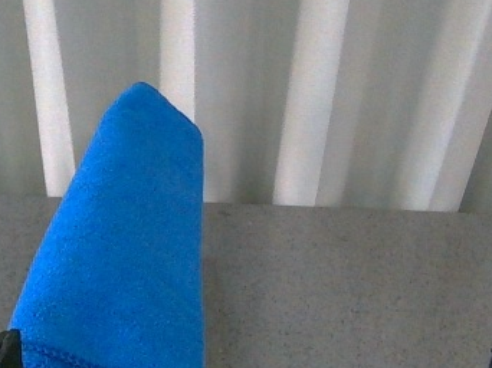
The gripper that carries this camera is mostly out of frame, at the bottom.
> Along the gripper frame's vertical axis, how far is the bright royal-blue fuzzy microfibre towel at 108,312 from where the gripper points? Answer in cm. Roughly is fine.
The gripper should go 10 centimetres down.
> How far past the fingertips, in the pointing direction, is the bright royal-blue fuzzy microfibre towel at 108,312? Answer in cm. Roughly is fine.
14 centimetres ahead.
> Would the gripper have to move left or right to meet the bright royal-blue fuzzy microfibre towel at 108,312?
Looks like left.
